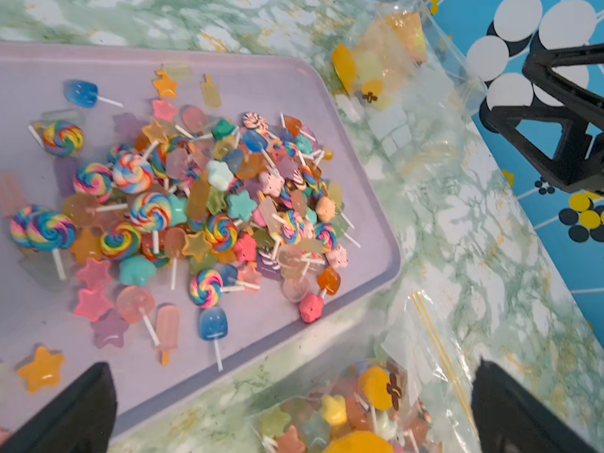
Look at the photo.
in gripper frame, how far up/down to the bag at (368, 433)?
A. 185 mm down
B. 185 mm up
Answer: A
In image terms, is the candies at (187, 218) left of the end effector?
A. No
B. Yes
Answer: B
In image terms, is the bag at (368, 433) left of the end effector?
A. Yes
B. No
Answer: B
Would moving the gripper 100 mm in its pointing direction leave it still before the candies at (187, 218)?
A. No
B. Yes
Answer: B
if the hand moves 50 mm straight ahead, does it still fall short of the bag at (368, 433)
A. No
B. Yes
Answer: B
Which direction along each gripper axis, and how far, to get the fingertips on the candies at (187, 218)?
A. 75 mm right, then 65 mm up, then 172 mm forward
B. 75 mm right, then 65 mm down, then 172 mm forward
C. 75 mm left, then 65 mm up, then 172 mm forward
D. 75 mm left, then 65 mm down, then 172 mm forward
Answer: D
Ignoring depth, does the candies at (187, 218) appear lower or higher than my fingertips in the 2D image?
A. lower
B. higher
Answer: B
